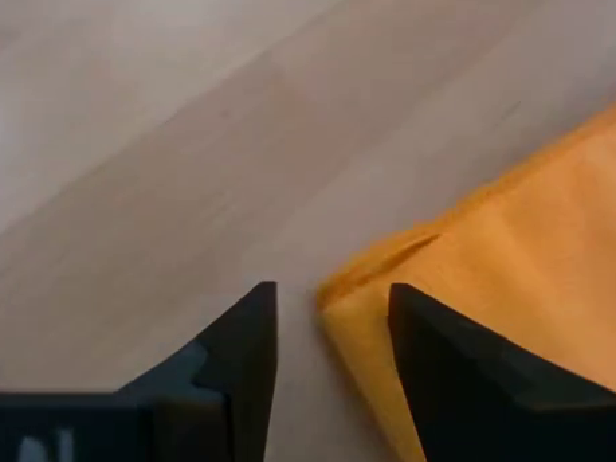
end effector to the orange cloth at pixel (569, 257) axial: 1.7 cm
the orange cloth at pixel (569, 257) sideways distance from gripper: 7.0 cm to the right
